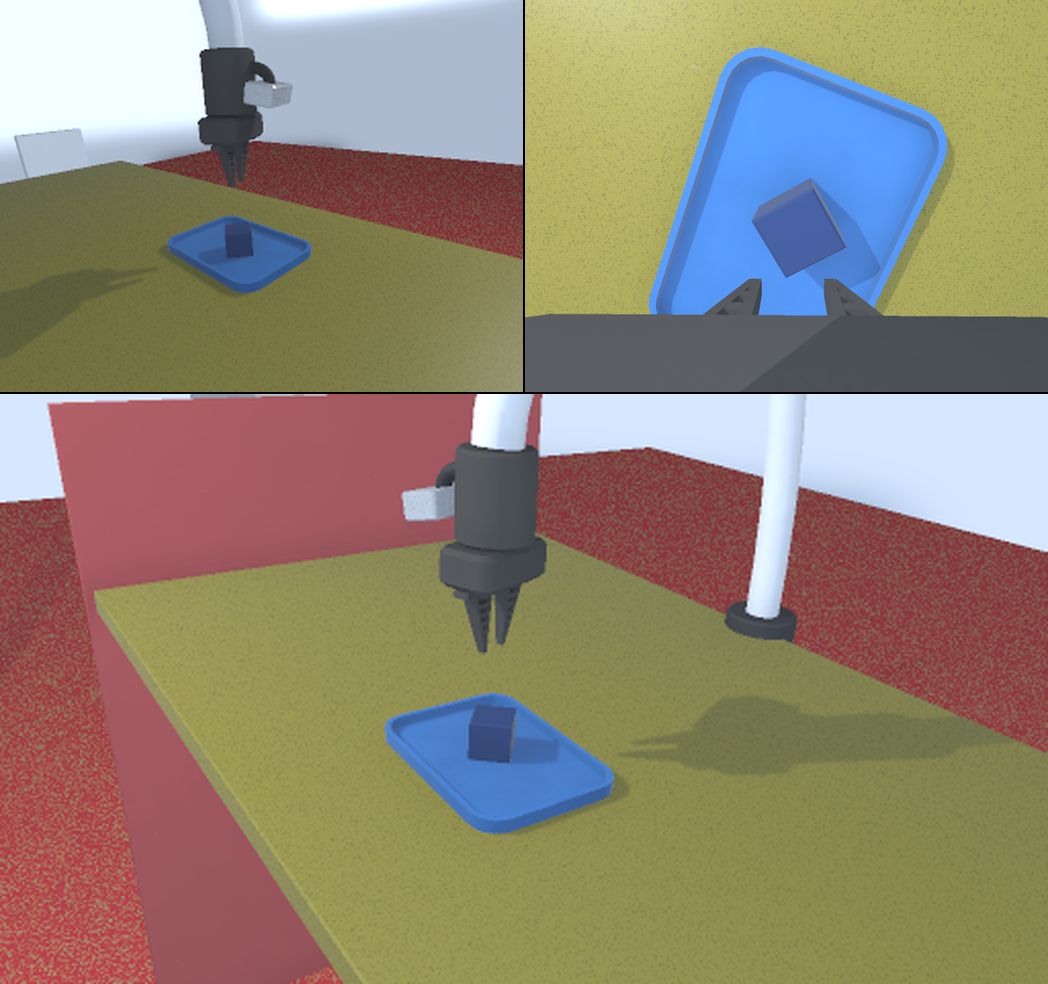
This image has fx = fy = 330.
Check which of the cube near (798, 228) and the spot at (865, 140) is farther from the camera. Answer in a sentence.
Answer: Between the cube near (798, 228) and the spot at (865, 140), the one lying at greater depth is the spot at (865, 140).
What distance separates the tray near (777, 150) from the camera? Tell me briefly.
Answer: The scene depth at the tray near (777, 150) is 8.1 inches.
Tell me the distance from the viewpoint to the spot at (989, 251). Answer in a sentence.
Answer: The distance between the lens and the spot at (989, 251) is 8.5 inches.
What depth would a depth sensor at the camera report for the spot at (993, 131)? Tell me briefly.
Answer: The spot at (993, 131) is at a depth of 7.9 inches.
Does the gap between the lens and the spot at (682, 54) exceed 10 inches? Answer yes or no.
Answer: No
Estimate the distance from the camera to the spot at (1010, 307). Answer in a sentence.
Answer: The z-distance from the camera to the spot at (1010, 307) is 8.8 inches.
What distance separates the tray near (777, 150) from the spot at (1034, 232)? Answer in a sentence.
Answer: The distance from the tray near (777, 150) to the spot at (1034, 232) is 6.9 inches.
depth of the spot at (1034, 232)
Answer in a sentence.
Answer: The distance from the camera to the spot at (1034, 232) is 8.4 inches.
